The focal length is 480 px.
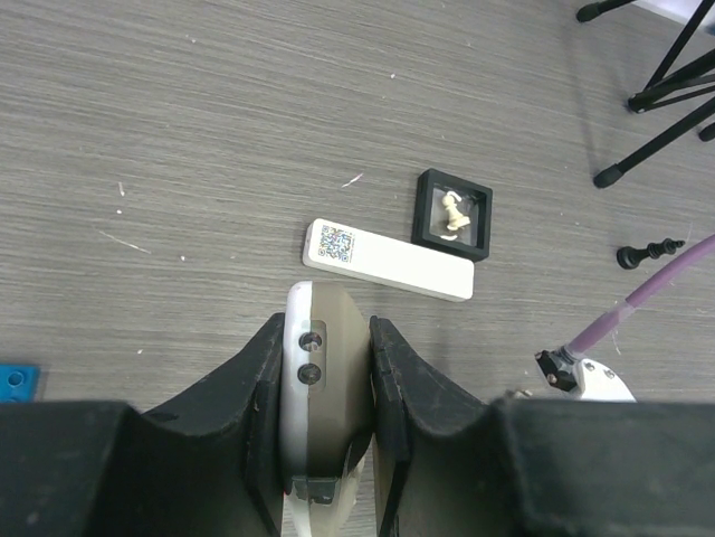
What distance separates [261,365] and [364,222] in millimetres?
324

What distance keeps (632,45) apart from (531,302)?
407mm

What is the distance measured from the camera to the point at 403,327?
0.411m

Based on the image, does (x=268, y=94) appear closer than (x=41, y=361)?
No

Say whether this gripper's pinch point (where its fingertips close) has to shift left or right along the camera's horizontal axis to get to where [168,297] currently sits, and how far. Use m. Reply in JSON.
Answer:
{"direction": "left", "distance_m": 0.127}

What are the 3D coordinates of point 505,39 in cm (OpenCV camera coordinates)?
(16.5, -25.6, 54.5)

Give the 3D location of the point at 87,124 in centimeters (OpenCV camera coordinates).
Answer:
(-20.0, -10.6, 34.8)

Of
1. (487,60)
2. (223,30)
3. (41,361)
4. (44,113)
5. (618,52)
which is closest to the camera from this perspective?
(41,361)

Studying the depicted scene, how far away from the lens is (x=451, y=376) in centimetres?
41.8

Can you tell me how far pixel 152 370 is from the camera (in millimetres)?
327

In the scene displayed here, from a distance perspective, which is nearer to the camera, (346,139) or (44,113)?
(44,113)

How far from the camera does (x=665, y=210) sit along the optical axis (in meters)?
0.581

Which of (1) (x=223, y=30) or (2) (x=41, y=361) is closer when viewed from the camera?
(2) (x=41, y=361)

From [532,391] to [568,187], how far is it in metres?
0.225

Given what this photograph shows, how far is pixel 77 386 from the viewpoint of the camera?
1.005ft

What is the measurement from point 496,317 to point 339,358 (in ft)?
1.202

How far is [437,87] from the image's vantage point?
1.602 ft

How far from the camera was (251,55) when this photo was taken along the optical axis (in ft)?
1.363

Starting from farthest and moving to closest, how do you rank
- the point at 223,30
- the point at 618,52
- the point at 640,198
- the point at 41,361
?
the point at 618,52
the point at 640,198
the point at 223,30
the point at 41,361

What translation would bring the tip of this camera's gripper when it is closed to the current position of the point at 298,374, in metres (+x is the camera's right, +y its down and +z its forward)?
(-0.004, 0.005, -0.042)

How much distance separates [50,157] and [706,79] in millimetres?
610

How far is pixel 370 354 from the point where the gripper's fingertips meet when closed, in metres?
0.030

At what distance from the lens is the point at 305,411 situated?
10.4 cm

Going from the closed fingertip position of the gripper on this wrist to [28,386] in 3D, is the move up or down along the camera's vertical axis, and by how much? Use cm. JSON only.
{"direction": "down", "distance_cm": 5.3}

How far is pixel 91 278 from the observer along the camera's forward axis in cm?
32.5

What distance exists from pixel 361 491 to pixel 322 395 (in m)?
0.296

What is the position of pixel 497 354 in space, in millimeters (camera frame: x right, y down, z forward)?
(127, 78, 442)
